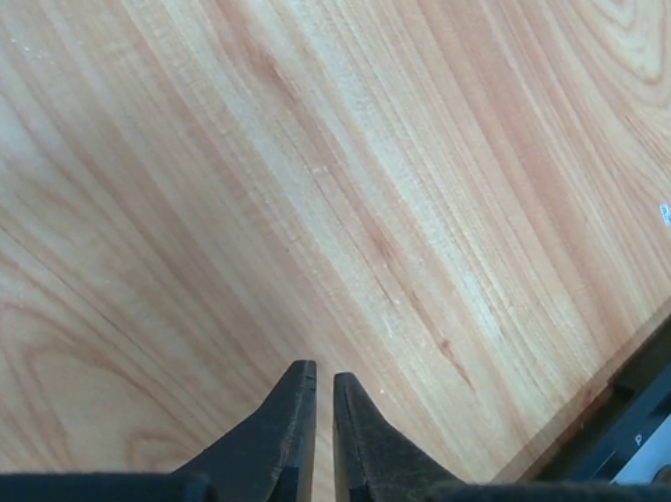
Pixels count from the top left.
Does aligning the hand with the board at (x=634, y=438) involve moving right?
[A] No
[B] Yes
B
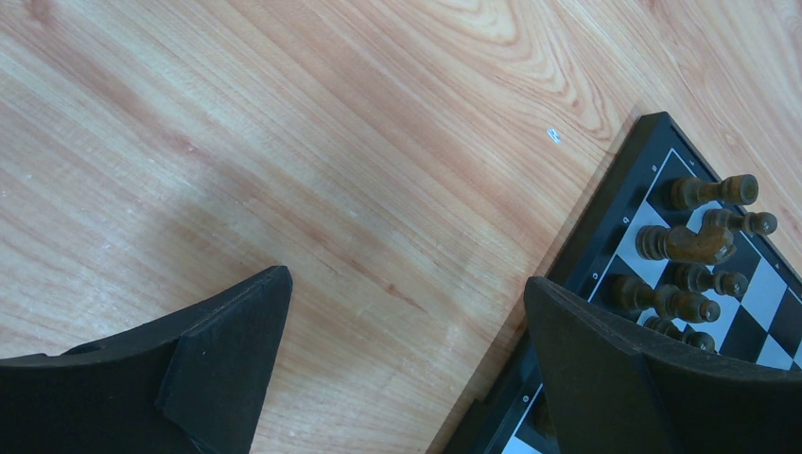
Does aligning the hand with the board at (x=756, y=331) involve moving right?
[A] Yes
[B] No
A
